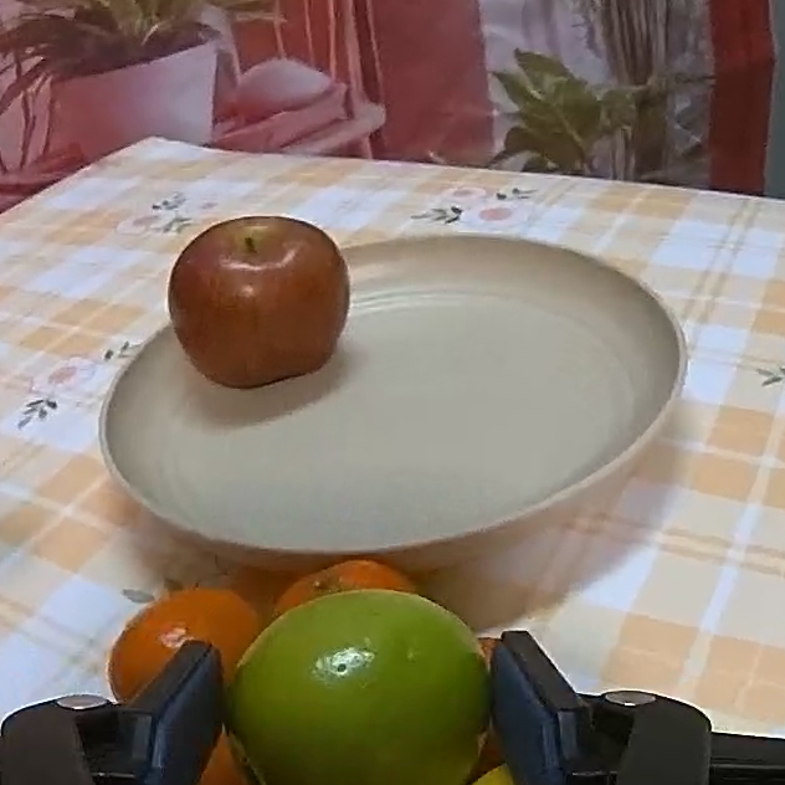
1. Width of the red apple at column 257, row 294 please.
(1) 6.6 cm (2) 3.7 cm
1
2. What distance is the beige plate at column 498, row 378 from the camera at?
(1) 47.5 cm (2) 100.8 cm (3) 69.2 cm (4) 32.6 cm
4
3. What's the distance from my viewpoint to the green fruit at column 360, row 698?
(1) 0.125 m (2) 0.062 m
1
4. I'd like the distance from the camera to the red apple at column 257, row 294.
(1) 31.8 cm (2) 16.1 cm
1
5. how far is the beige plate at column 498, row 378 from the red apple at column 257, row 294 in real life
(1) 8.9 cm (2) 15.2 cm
1
